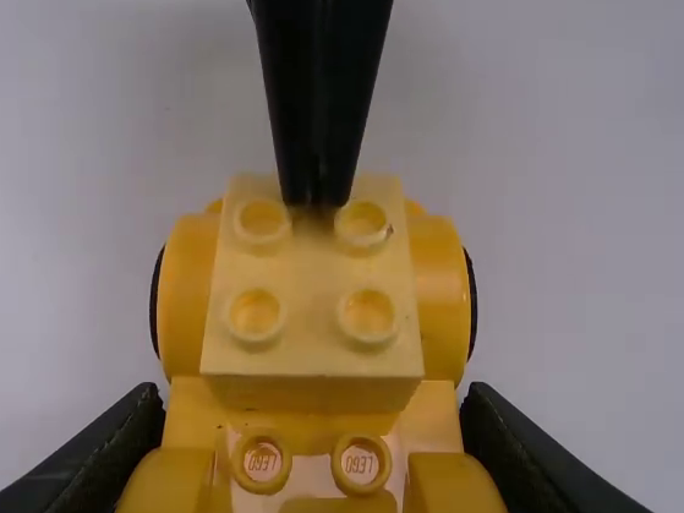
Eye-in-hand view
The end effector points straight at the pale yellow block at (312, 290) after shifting 0.001 m right and 0.032 m up.
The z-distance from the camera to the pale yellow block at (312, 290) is 0.075 m.
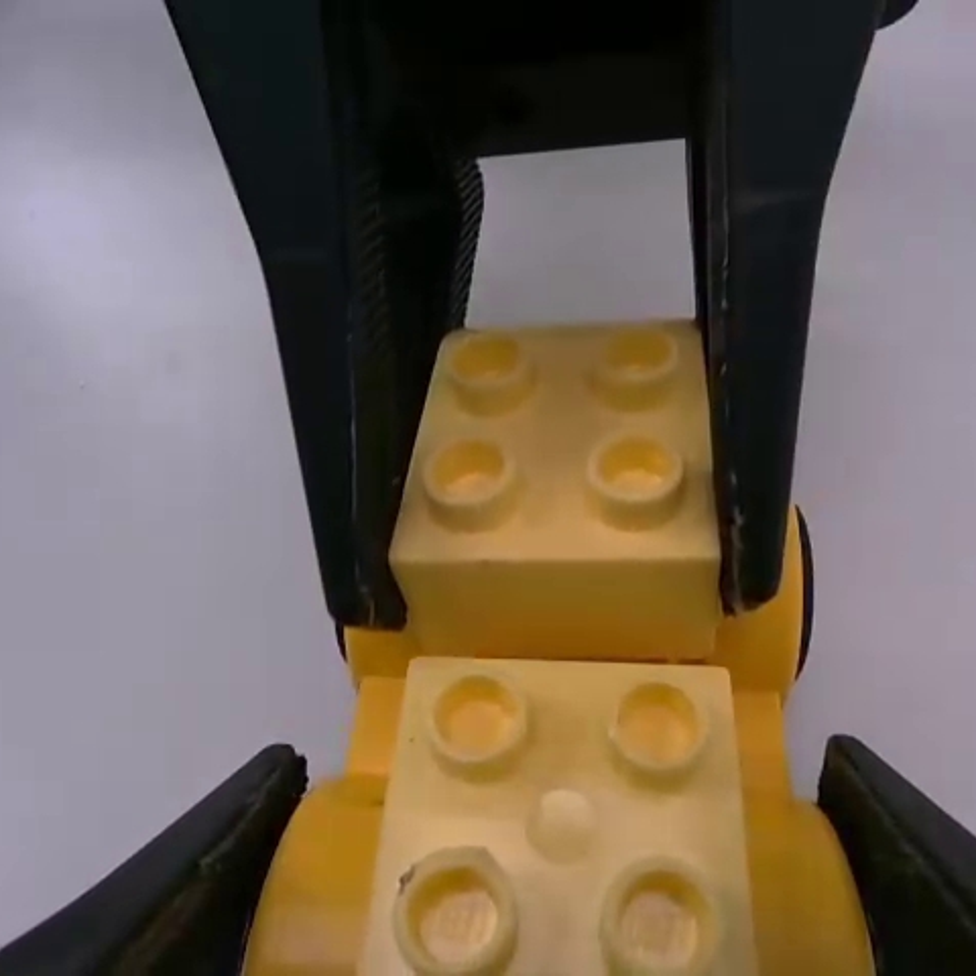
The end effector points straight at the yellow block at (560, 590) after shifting 0.000 m left and 0.033 m up.
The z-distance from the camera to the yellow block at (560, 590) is 0.074 m.
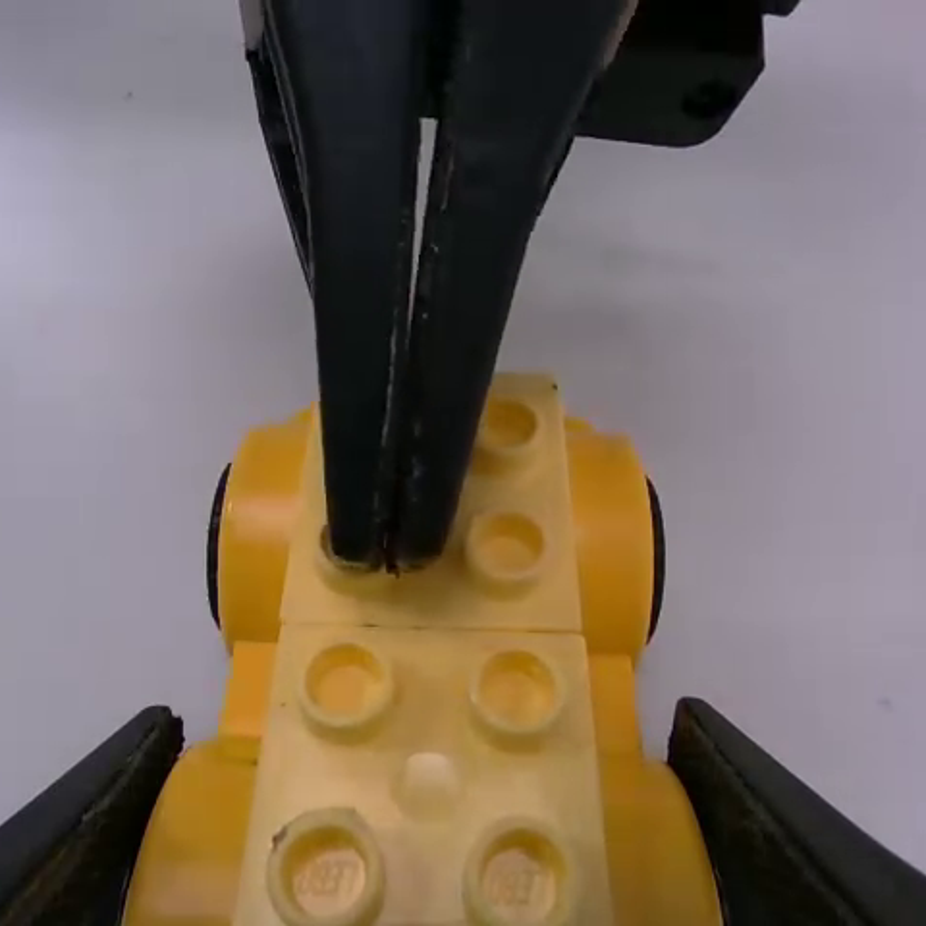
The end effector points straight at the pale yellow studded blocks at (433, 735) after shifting 0.000 m right and 0.024 m up.
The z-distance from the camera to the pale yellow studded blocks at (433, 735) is 0.065 m.
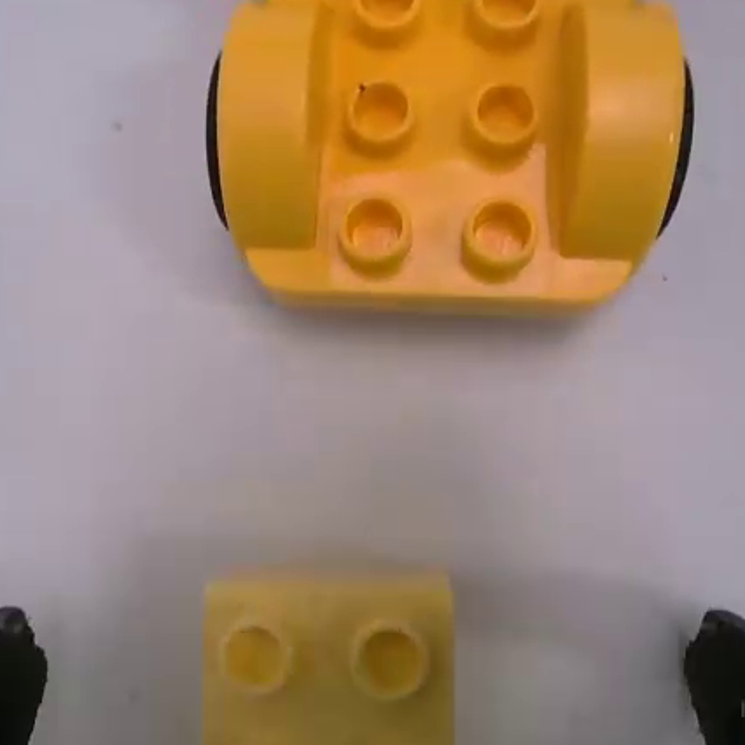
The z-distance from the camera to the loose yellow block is 0.083 m.
